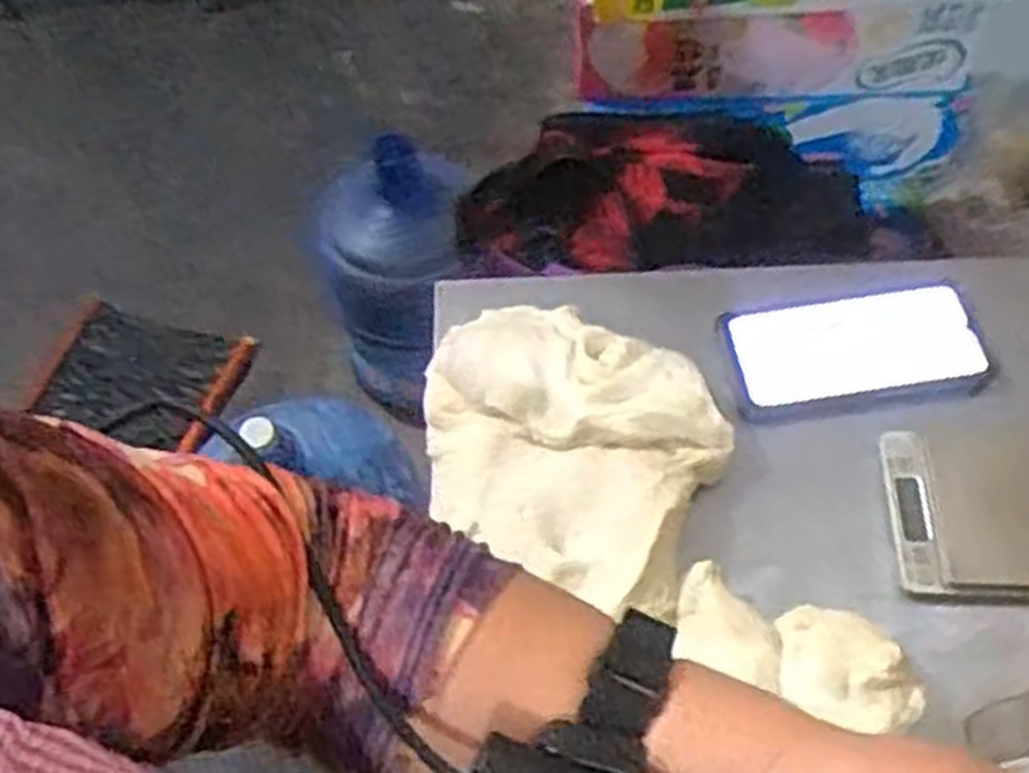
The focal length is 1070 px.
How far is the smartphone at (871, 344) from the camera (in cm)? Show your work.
Opposite edges: (735, 374), (982, 337)
Actual span parallel to the image plane: about 16.2 cm
Apparent span = sqrt((982 - 735)^2 + (374 - 337)^2) = 250 px
Depth = focal length * actual span / apparent span = 1070 * 16.2 / 250 = 69.3 cm
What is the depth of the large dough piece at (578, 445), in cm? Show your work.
Opposite edges: (435, 349), (723, 472)
Actual span parallel to the image plane: about 18.5 cm
Apparent span = sqrt((723 - 435)^2 + (472 - 349)^2) = 313 px
Depth = focal length * actual span / apparent span = 1070 * 18.5 / 313 = 63.2 cm
